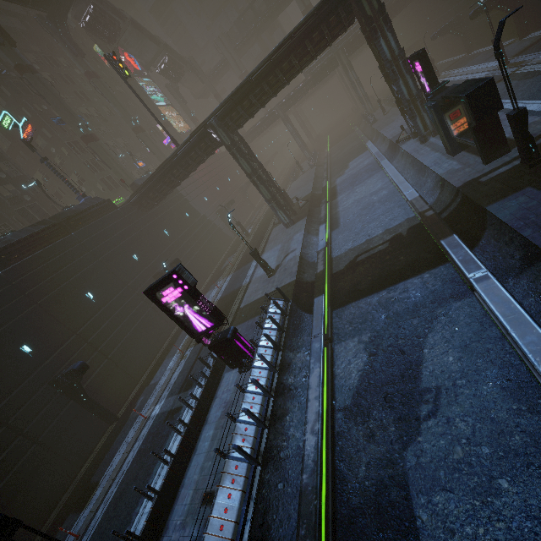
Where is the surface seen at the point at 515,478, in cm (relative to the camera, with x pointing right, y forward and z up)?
(534, 590, -453)

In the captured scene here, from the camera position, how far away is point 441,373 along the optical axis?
8.53 m

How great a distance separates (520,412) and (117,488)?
1618cm

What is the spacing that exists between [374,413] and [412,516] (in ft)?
8.87

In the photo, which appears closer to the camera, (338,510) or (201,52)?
(338,510)

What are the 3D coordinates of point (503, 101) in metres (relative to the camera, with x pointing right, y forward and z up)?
(15.69, 18.22, 11.36)

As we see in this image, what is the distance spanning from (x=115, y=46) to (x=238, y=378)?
2310 inches

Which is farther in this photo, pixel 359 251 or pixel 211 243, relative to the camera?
pixel 211 243

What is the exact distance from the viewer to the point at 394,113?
38000 mm

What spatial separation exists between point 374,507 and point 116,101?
54661 mm

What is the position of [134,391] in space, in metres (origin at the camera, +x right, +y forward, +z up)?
(-10.26, 20.45, -9.17)

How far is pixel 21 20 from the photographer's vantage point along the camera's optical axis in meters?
42.9

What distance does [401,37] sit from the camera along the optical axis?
5884 centimetres

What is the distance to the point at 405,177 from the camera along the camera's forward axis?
21641 mm

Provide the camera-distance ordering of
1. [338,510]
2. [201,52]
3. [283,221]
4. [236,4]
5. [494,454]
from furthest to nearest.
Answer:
[201,52]
[236,4]
[283,221]
[338,510]
[494,454]

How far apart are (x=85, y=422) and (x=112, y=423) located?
61.7 inches

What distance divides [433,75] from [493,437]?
19130 mm

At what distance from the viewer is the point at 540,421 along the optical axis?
6316 millimetres

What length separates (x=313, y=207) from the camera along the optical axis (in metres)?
29.6

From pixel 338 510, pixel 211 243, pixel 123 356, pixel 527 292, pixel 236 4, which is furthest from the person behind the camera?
pixel 236 4

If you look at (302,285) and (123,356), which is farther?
(123,356)

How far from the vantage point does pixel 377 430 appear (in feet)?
27.7

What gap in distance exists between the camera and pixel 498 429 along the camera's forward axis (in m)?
6.67
